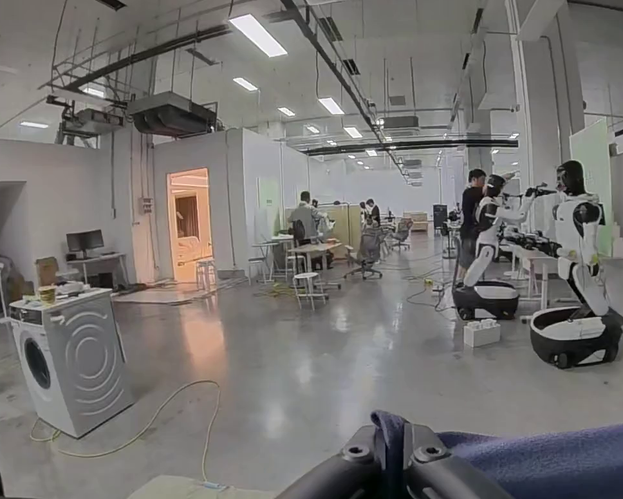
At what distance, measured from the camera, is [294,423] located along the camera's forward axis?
7.026 ft

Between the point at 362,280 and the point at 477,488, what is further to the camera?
the point at 362,280

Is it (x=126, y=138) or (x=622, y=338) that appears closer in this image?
(x=622, y=338)

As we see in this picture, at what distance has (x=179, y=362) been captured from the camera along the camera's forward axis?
3350mm

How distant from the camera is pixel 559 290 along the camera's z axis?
134.98 inches

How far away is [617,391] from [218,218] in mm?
6795

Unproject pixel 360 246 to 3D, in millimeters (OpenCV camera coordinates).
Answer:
(874, -59, 6525)

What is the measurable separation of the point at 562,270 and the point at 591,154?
1.790 metres

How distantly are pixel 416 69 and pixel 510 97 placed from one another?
199.2cm

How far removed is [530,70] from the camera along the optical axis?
473.2 cm

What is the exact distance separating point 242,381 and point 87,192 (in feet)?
19.465

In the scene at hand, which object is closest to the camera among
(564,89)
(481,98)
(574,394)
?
(574,394)

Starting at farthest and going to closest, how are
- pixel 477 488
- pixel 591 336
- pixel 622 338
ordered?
pixel 622 338, pixel 591 336, pixel 477 488

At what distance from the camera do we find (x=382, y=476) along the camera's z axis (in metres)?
0.082

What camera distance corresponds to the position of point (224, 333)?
4.174 m

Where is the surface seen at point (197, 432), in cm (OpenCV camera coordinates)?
(-76.7, 112.5, 210.0)

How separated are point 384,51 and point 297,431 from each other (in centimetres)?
678.5

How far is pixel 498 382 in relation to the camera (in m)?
2.212

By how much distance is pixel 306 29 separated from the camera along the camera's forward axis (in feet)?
13.684

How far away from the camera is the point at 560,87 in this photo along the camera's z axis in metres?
4.581

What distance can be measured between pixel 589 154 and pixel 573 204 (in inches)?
63.70

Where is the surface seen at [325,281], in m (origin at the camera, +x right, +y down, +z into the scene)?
(0.233, 0.518, 6.040)

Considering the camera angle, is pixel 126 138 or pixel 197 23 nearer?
pixel 197 23
